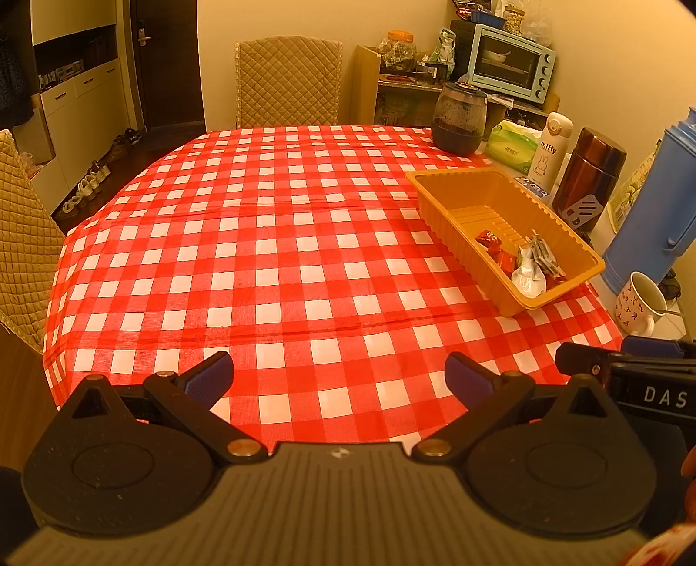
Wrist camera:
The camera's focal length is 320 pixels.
camera depth of the red checked tablecloth at pixel (270, 244) ... 422 mm
the red checked tablecloth at pixel (270, 244) distance from point (139, 146) ... 2858 mm
measured depth of point (110, 156) ... 2077 mm
